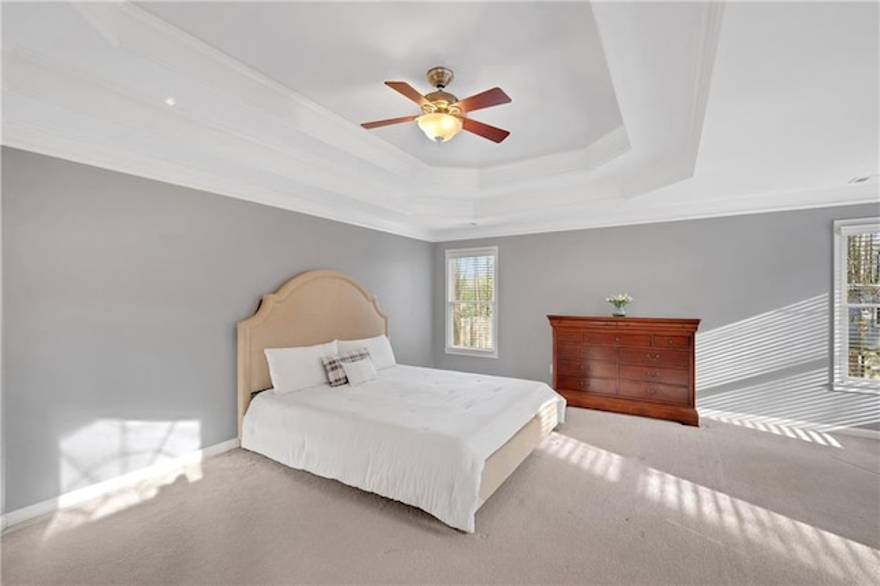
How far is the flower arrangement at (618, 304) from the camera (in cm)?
454.7
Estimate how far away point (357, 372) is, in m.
3.742
